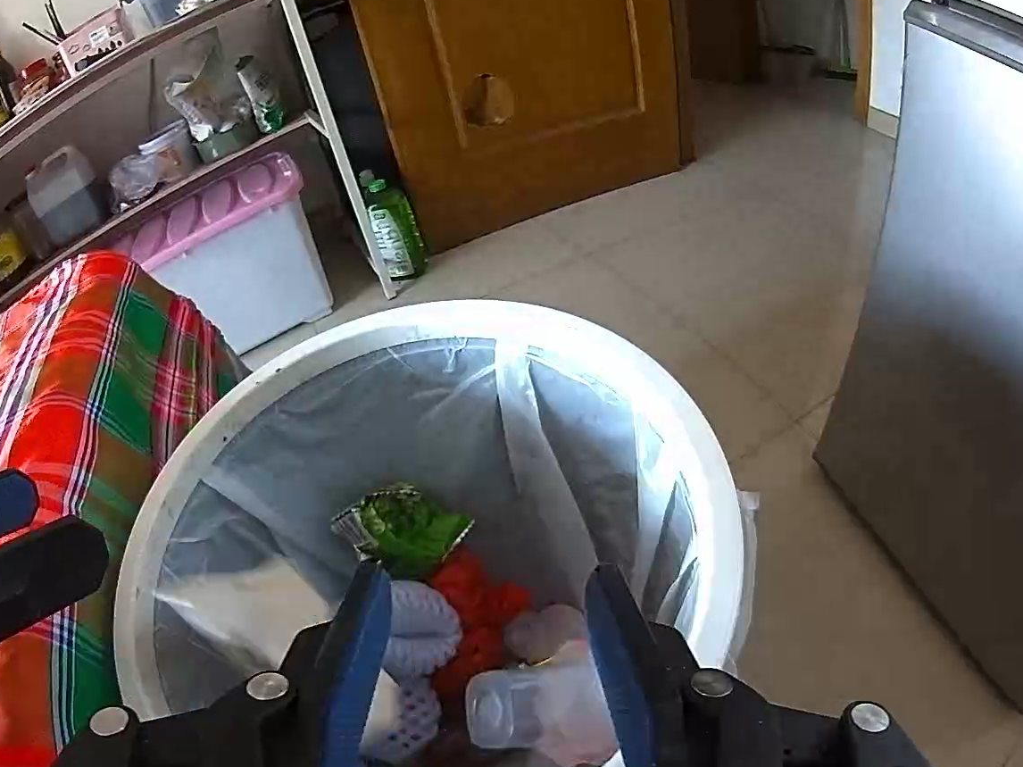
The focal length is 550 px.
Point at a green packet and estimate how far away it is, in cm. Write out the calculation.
Pixel: (395, 527)
Edge pixels: (362, 499), (445, 557)
Size in the image = sqrt((445 - 362)^2 + (557 - 499)^2) = 101 px
Real size: about 5.4 cm
Depth = focal length * real size / size in the image = 550 * 5.4 / 101 = 29.4 cm
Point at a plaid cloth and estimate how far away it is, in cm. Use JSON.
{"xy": [97, 373], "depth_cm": 26.3}
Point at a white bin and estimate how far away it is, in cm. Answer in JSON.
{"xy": [524, 418], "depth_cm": 27.0}
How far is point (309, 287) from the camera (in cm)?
106.2
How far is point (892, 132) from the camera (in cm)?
143.4
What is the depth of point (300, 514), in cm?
27.7
